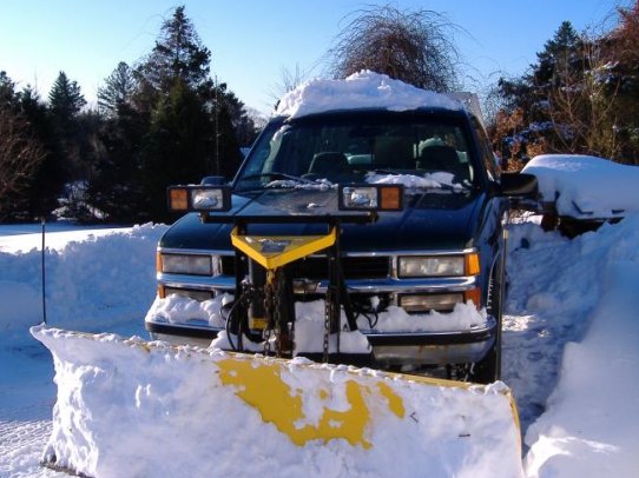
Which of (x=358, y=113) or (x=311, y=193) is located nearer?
(x=311, y=193)

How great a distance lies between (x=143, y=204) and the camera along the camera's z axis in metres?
26.6

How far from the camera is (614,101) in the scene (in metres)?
14.0

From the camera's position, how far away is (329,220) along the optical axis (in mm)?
3607

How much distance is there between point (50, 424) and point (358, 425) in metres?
2.54

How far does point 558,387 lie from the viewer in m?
4.15

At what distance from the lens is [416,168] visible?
16.1 ft

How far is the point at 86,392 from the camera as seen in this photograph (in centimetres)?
362

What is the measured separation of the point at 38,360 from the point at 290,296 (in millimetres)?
3771

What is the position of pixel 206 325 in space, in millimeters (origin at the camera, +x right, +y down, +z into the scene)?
(-644, 497, 3968)

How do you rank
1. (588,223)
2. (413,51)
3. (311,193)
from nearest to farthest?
(311,193)
(588,223)
(413,51)

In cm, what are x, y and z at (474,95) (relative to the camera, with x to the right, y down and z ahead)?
(169, -156, 755)

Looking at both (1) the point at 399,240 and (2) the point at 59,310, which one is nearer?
(1) the point at 399,240

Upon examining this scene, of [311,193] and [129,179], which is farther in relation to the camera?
[129,179]

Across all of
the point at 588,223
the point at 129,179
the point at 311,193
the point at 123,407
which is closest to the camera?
the point at 123,407

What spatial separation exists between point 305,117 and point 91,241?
209 inches

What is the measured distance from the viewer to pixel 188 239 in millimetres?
4183

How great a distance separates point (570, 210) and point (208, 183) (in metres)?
4.37

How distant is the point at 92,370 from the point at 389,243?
1.71 m

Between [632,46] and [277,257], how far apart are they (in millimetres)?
13494

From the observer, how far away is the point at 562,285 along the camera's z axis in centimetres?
673

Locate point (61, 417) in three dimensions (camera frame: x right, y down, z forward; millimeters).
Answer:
(-1398, 971, 3769)

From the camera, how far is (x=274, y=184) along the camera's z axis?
474 centimetres
